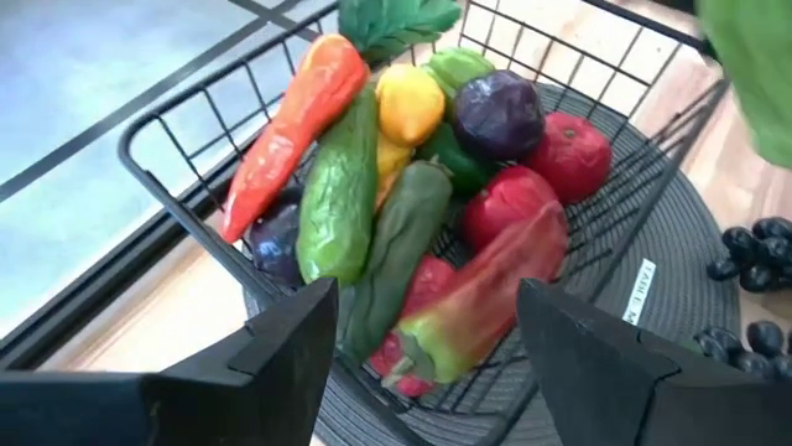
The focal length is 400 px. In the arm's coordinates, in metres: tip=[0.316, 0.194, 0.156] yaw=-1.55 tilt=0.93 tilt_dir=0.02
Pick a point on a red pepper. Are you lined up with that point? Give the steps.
Red pepper: pixel (331, 76)
Going straight down, the gripper lands at: (422, 369)
Offset right in the picture: about -0.049 m
Offset up in the picture: about 0.155 m
Picture right, in the arm's axes = (cos(yaw), sin(yaw)) = (cos(-1.55), sin(-1.55)) = (0.021, -1.000)
Picture up, in the arm's axes = (-sin(yaw), cos(yaw)) = (1.000, 0.021)
Move = offset right * picture right + offset up * picture up = -0.049 * (0.021, -1.000) + 0.155 * (1.000, 0.021) = (0.154, 0.052) m
Target = tip + move = (0.316, 0.194) + (0.154, 0.052) = (0.470, 0.246) m
Length of the move = sqrt(0.154^2 + 0.052^2) = 0.163 m
Lined up (within 0.02 m)? 0.163 >= 0.02, so no
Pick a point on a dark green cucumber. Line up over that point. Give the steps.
Dark green cucumber: pixel (416, 203)
Going straight down, the gripper lands at: (422, 369)
Offset right in the picture: about 0.000 m
Offset up in the picture: about 0.090 m
Picture right, in the arm's axes = (cos(yaw), sin(yaw)) = (cos(-1.55), sin(-1.55)) = (0.021, -1.000)
Picture up, in the arm's axes = (-sin(yaw), cos(yaw)) = (1.000, 0.021)
Move = offset right * picture right + offset up * picture up = 0.000 * (0.021, -1.000) + 0.090 * (1.000, 0.021) = (0.090, 0.002) m
Target = tip + move = (0.316, 0.194) + (0.090, 0.002) = (0.406, 0.196) m
Length of the move = sqrt(0.090^2 + 0.002^2) = 0.090 m
Lined up before the move (within 0.02 m)? 0.090 >= 0.02, so no
